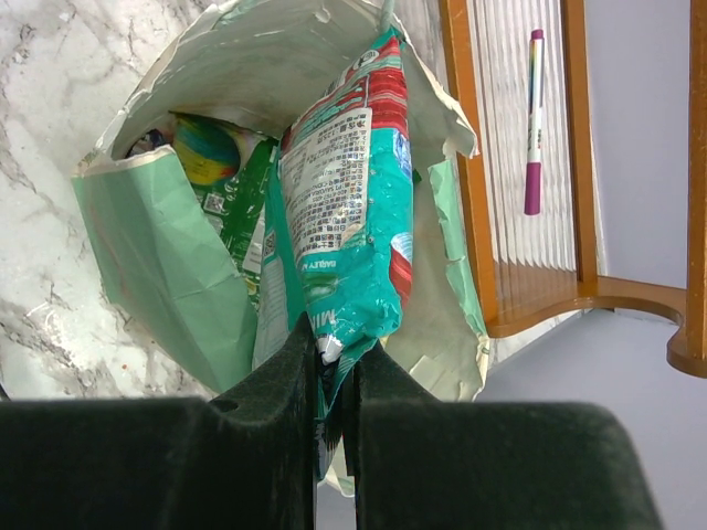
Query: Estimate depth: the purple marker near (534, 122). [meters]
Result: 0.338 meters
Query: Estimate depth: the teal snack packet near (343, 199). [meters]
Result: 0.131 meters
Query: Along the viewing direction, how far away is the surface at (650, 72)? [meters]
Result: 0.538 meters
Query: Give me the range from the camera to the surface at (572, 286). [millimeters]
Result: 394 millimeters
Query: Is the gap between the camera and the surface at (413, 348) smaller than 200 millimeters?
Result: no
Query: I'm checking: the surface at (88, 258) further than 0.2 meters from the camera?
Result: yes
